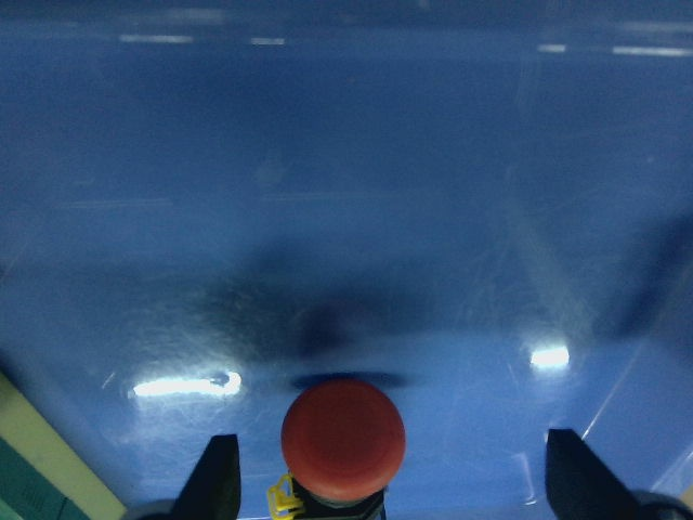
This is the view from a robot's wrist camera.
(1) please estimate depth for point (339, 303)
Solution: 14.6 centimeters or so.
(2) Point (41, 169) to point (339, 303), how far?
Solution: I'd say 8.1 centimeters.
(3) Of the two, point (41, 169) and point (579, 232), which one is farther back?
Solution: Point (579, 232), by depth.
(4) Looking at this photo, would you say point (185, 100) is nearer to the camera than point (435, 384)?
Solution: yes
(5) Estimate how far from the lens point (129, 208) is.
Solution: I'd estimate 12.0 centimeters.
(6) At what distance from the camera does point (161, 98) appear?
Solution: Estimated at 10.3 centimeters.
